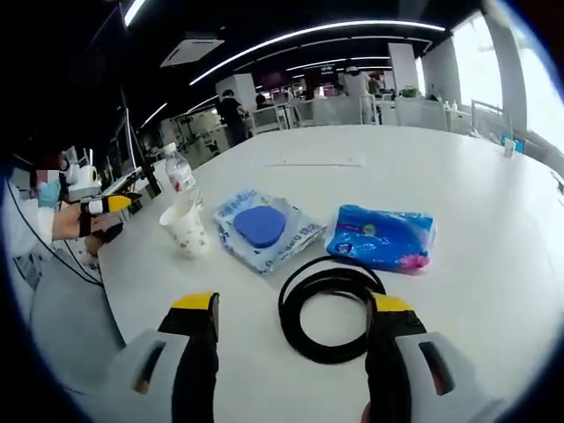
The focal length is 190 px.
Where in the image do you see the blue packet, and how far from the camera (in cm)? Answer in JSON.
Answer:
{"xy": [381, 236], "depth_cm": 22.0}

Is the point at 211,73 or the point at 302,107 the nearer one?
the point at 302,107

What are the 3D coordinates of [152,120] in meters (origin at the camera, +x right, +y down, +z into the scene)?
(-3.889, -2.644, 3.610)

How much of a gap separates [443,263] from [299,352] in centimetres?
19.7

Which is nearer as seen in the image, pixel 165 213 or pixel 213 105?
pixel 165 213

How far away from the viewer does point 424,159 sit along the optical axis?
15.97 inches

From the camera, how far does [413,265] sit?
0.17 meters

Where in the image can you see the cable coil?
[335, 267]

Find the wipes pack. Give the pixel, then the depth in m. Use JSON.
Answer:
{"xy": [264, 229], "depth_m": 0.284}

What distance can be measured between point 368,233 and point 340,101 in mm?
1478

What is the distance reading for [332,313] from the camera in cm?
16.6

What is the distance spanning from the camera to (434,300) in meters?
0.14

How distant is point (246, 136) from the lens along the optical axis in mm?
3371

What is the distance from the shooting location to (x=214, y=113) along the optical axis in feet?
14.35

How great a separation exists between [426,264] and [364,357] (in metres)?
0.12

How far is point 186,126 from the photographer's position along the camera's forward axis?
4.24m

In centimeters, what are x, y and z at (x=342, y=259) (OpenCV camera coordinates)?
(6.4, 5.6, 21.8)

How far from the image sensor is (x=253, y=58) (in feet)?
11.80

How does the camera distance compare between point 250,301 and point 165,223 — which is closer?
point 250,301

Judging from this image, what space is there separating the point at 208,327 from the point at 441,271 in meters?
0.24

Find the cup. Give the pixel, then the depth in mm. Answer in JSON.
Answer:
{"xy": [187, 231], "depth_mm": 242}
